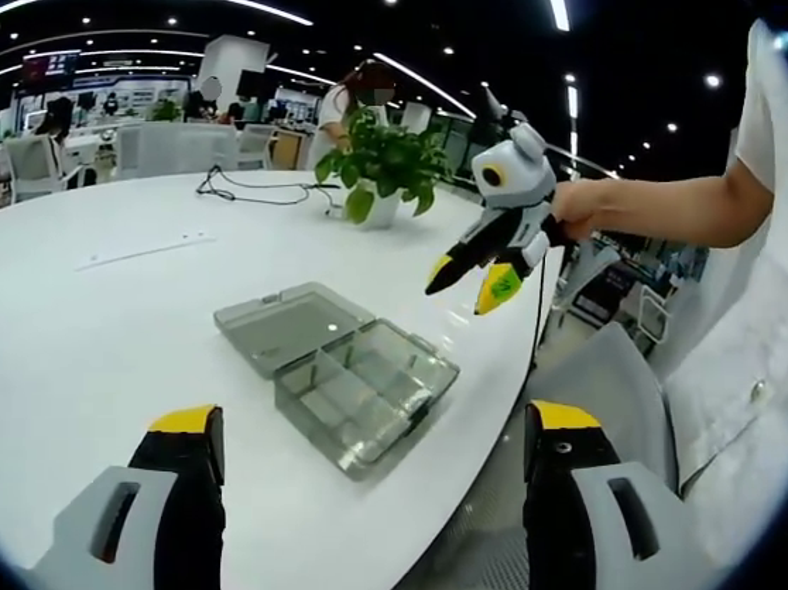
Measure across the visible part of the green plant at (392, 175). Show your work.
Real size ≈ 24.8 cm
Opposite edges: (352, 147), (431, 204)
Size in the image = √((431 − 352)² + (204 − 147)²) = 97 px
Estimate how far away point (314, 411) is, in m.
0.261
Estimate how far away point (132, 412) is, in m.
0.185
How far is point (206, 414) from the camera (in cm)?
8.3
